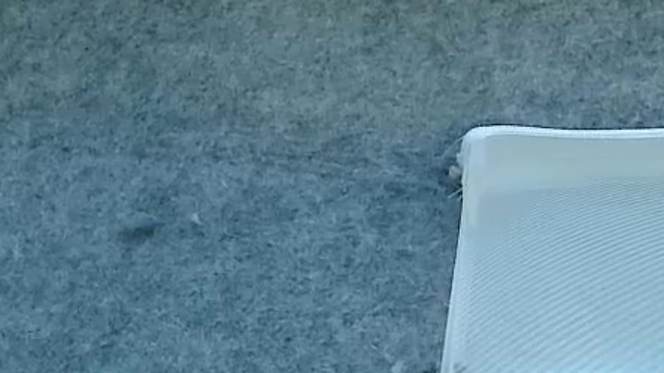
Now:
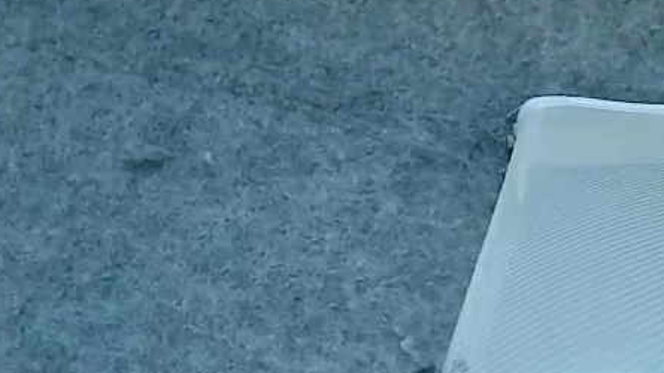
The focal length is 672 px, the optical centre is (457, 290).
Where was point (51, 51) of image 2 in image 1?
[49, 145]
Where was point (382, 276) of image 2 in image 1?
[368, 306]
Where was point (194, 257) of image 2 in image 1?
[187, 313]
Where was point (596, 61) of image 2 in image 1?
[546, 79]
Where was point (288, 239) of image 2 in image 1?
[275, 283]
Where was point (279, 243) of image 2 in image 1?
[267, 289]
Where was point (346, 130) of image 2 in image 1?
[321, 175]
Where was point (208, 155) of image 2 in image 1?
[195, 217]
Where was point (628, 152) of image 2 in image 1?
[588, 152]
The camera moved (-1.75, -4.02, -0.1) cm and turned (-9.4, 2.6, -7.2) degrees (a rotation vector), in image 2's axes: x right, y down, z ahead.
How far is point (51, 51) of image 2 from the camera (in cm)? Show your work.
In image 1: (49, 145)
Lens distortion: small
With the camera's turn undone = (49, 145) rotated by (9.4, -2.6, 7.2) degrees = (11, -40)
Disparity in y = -40 - 51 = -91 px
Pixels from centre = -40 - 290 = -330 px
Depth = (focal length * move down - pixels from centre * move ahead) / disparity = (672 * (-4.02) - (-330) * (-0.1)) / (-91) = (-2701.44 - 33) / (-91) = -2734.44 / (-91) = 30.0 cm
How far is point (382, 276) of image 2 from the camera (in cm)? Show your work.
In image 1: (368, 306)
Lens distortion: small
With the camera's turn undone = (368, 306) rotated by (9.4, -2.6, 7.2) degrees = (341, 182)
Disparity in y = 182 - 276 = -94 px
Pixels from centre = 182 - 290 = -108 px
Depth = (focal length * move down - pixels from centre * move ahead) / disparity = (672 * (-4.02) - (-108) * (-0.1)) / (-94) = (-2701.44 - 10.8) / (-94) = -2712.24 / (-94) = 28.9 cm
